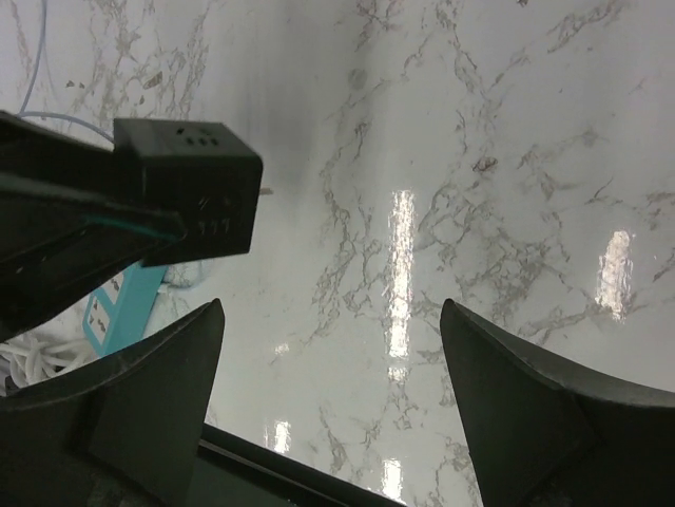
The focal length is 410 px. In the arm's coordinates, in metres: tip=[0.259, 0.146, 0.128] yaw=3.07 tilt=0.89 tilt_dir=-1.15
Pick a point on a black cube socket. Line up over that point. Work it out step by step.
Black cube socket: at (191, 168)
Where the gripper would land: (429, 269)
Error right in the picture: about -0.079 m
Error up in the picture: about 0.056 m
Picture right, in the arm's axes = (cos(yaw), sin(yaw)) = (cos(3.07), sin(3.07)) = (-0.997, 0.072)
Picture up, in the arm's axes = (-sin(yaw), cos(yaw)) = (-0.072, -0.997)
Move = error right * picture right + error up * picture up = -0.079 * (-0.997, 0.072) + 0.056 * (-0.072, -0.997) = (0.075, -0.062) m
Target = tip + move = (0.259, 0.146) + (0.075, -0.062) = (0.334, 0.084) m
Length of the move = sqrt(0.075^2 + (-0.062)^2) = 0.097 m
Already lined up (within 0.02 m)? 0.097 >= 0.02, so no
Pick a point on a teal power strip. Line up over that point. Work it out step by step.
Teal power strip: at (118, 311)
Where the gripper would land: (429, 269)
Error right in the picture: about -0.264 m
Error up in the picture: about -0.050 m
Picture right, in the arm's axes = (cos(yaw), sin(yaw)) = (cos(3.07), sin(3.07)) = (-0.997, 0.072)
Picture up, in the arm's axes = (-sin(yaw), cos(yaw)) = (-0.072, -0.997)
Move = error right * picture right + error up * picture up = -0.264 * (-0.997, 0.072) + (-0.050) * (-0.072, -0.997) = (0.267, 0.031) m
Target = tip + move = (0.259, 0.146) + (0.267, 0.031) = (0.526, 0.177) m
Length of the move = sqrt(0.267^2 + 0.031^2) = 0.269 m
Already lined up (within 0.02 m)? 0.269 >= 0.02, so no
